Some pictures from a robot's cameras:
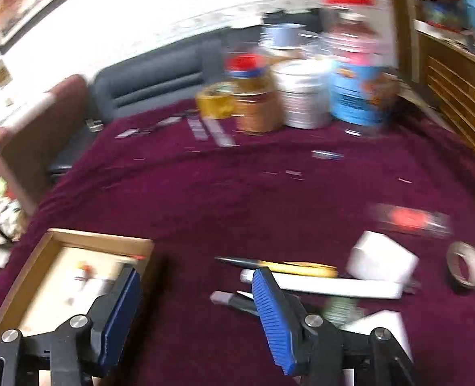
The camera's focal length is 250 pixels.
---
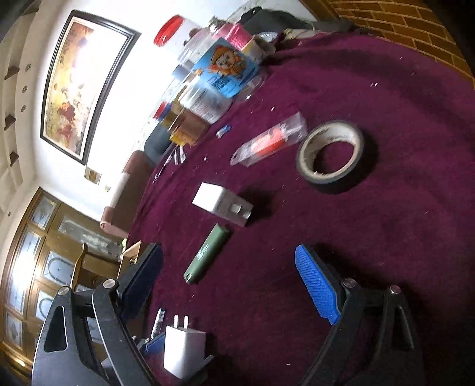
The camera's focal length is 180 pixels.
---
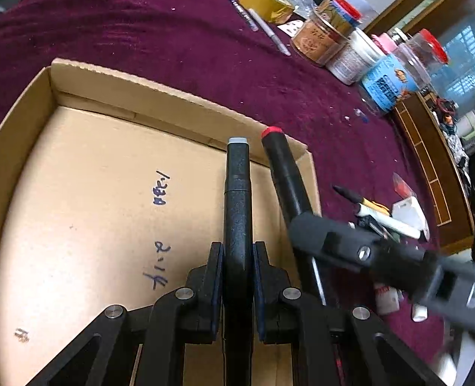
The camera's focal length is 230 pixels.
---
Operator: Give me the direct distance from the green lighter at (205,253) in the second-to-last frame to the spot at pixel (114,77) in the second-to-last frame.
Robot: 1.946 m
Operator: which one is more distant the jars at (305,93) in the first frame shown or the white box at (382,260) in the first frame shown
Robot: The jars
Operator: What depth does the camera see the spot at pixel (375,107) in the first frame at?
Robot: 0.333 m
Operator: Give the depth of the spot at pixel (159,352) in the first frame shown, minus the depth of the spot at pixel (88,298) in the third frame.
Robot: 0.101 m
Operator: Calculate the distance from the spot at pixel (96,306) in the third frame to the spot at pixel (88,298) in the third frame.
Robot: 0.006 m
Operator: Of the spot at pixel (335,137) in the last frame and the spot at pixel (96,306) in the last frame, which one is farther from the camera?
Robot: The spot at pixel (335,137) in the last frame
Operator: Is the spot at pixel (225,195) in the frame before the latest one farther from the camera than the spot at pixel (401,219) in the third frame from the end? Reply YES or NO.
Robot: NO
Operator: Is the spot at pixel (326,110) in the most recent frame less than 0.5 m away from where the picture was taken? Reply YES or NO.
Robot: YES
